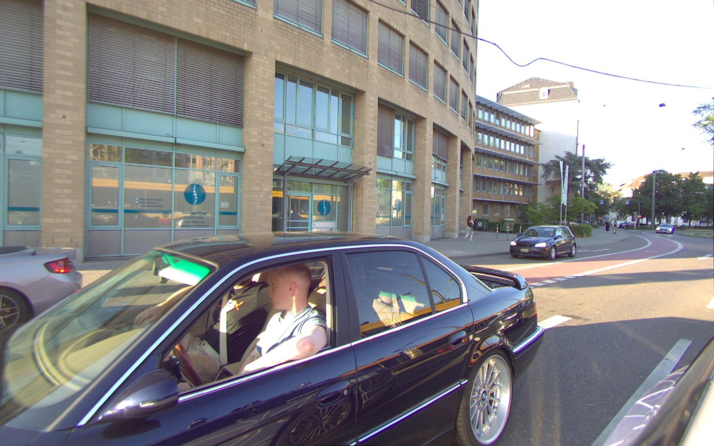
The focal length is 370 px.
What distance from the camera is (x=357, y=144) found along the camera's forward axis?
1689 cm

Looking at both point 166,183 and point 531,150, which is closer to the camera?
point 166,183

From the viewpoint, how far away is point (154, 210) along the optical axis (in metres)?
11.7

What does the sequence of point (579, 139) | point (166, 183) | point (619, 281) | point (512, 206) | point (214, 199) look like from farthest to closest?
point (579, 139) > point (512, 206) > point (214, 199) > point (166, 183) > point (619, 281)

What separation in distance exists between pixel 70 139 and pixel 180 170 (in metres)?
3.00

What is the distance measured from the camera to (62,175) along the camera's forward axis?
9746mm

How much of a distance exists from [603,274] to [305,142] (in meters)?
11.2

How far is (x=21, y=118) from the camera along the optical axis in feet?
31.7

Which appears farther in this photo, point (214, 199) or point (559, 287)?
point (214, 199)

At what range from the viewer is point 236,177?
1328cm

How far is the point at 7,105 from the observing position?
9704 millimetres

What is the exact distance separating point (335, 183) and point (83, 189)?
8.98m

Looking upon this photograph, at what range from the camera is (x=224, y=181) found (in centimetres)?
1305

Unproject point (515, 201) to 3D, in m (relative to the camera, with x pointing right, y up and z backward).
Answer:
(24.19, 2.51, -54.76)

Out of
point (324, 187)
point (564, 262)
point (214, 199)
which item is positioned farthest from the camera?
point (324, 187)

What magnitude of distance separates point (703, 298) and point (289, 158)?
496 inches

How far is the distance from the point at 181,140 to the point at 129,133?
4.71ft

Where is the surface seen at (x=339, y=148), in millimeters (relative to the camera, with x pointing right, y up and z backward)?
(-555, 3040, -16486)

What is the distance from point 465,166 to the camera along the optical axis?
30370 mm

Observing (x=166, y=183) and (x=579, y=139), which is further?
(x=579, y=139)

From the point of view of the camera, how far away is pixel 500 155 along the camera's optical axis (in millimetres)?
51283

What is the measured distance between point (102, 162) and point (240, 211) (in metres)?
4.38

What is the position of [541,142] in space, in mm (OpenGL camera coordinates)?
(31473, 12301, -61479)
